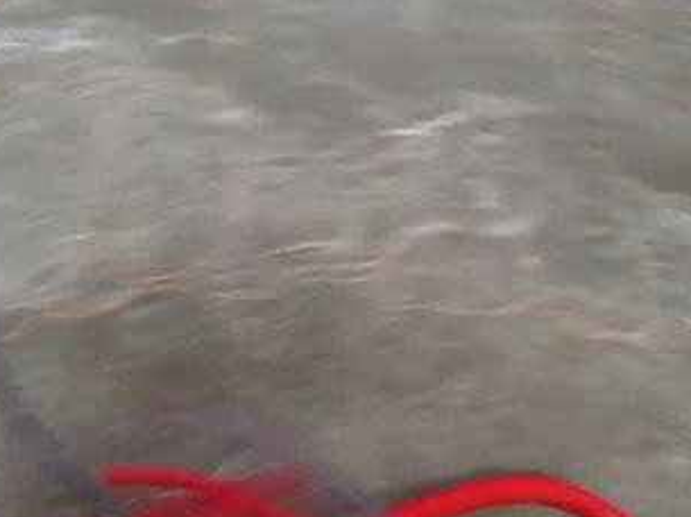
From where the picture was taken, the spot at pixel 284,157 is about 9.9 cm away.
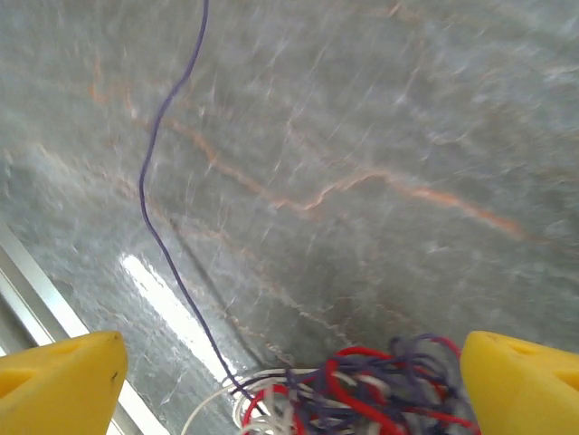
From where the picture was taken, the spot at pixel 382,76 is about 18.9 cm away.
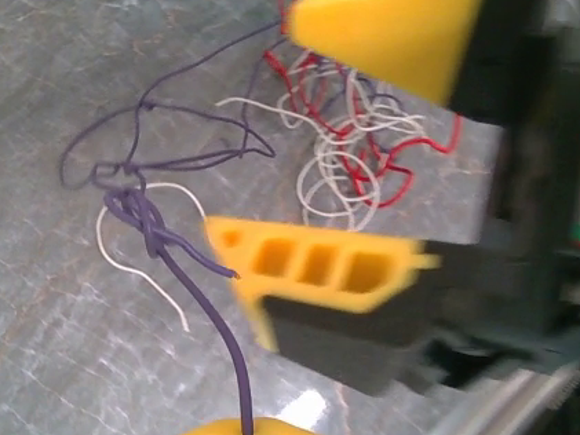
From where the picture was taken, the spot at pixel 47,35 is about 29.3 cm away.
